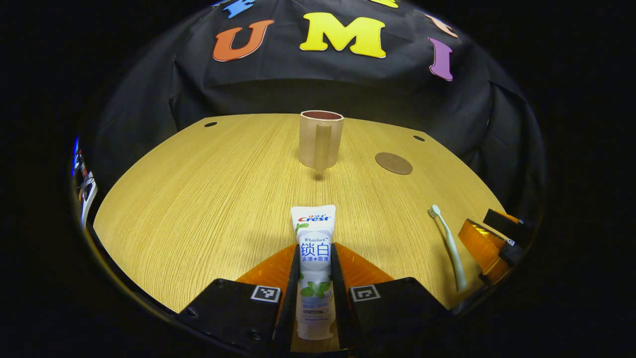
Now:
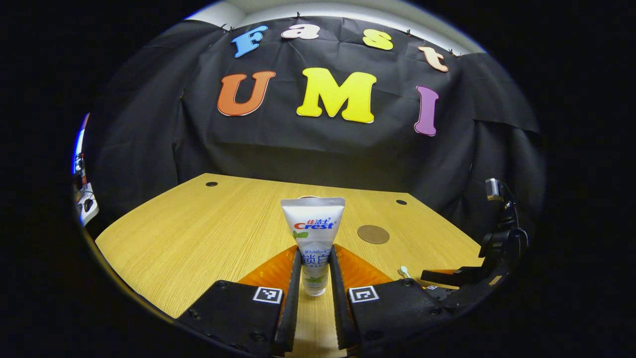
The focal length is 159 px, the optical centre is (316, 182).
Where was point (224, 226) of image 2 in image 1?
[220, 158]
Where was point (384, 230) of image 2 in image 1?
[405, 160]
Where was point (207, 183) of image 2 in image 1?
[206, 125]
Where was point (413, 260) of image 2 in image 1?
[442, 201]
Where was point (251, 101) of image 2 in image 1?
[248, 45]
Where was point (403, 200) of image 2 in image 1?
[420, 136]
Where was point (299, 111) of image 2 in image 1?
[302, 47]
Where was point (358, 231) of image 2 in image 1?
[376, 157]
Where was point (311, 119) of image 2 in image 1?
[316, 53]
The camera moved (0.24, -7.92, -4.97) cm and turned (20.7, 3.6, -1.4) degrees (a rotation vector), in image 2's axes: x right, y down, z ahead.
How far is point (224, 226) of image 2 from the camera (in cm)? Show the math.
Same point in image 1: (220, 158)
Lens distortion: too large to triangulate
Depth ≈ 32.3 cm
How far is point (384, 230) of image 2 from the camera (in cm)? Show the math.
Same point in image 1: (405, 160)
Lens distortion: too large to triangulate
Depth ≈ 40.1 cm
